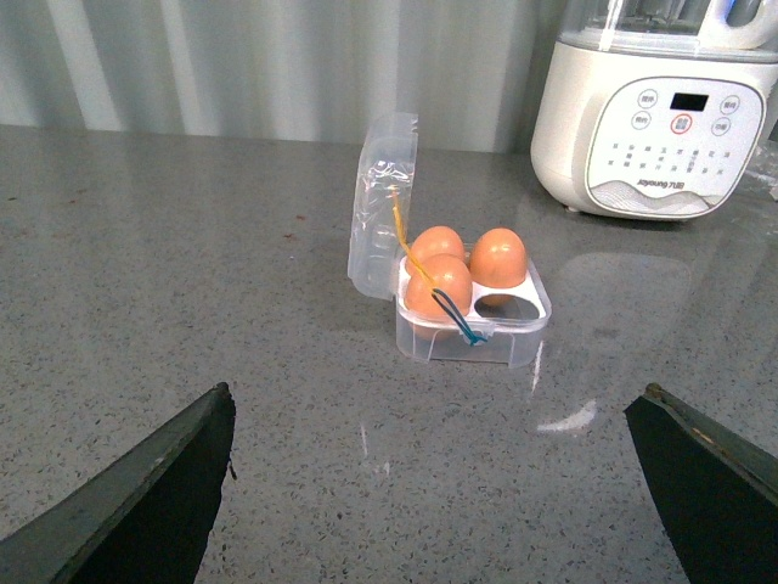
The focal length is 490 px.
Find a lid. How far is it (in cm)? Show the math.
Pixel: (387, 161)
Endpoints: (356, 200), (409, 207)
Size in the image = √((409 − 356)² + (207 − 200)²) = 53 px
Actual size ≈ 3.0 cm
Distance = focal length × actual size / size in the image = 490 × 3.0 / 53 = 27.7 cm
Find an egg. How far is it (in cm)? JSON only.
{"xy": [439, 240], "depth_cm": 34.2}
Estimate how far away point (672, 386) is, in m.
0.311
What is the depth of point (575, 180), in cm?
50.9
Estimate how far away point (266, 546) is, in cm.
21.0
